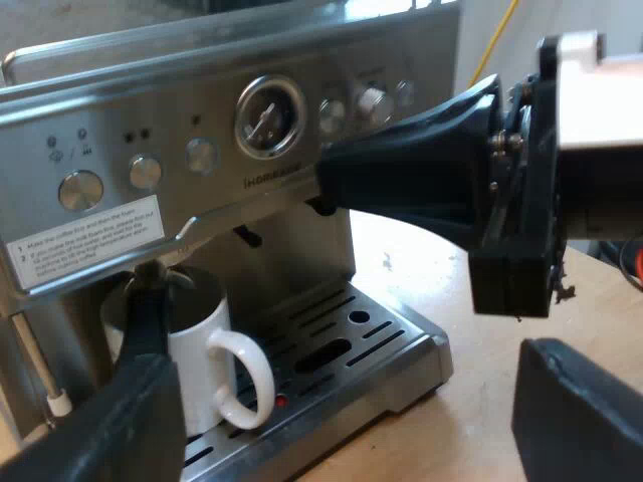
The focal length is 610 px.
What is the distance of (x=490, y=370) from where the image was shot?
1.848 ft

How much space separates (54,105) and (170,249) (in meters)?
0.092

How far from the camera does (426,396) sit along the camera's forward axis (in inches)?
21.07

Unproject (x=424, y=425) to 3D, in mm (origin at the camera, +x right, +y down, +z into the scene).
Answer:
(79, 141, 508)

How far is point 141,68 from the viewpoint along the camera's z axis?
26.7cm

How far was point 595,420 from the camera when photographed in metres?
0.089

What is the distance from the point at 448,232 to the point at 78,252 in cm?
17.0

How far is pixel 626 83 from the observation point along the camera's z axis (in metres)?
0.184

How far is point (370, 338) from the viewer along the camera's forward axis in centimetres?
51.1

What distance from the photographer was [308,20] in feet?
1.083

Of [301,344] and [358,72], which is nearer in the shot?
[358,72]

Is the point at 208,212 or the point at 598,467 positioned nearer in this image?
the point at 598,467

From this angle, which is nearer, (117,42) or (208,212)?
(117,42)

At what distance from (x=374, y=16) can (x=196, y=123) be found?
12.3 centimetres

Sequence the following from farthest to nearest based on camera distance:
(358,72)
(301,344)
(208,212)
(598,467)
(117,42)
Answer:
(301,344), (358,72), (208,212), (117,42), (598,467)

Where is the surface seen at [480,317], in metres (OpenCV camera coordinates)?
(0.155, 0.063, 0.627)

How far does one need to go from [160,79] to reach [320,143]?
106mm

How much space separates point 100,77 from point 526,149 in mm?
175

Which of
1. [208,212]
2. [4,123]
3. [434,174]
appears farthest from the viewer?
[208,212]

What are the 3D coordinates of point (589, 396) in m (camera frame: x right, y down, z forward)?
(0.039, 0.021, 0.091)

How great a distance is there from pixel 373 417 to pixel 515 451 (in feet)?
0.382

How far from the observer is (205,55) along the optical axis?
11.22 inches

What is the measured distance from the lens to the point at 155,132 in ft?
0.923
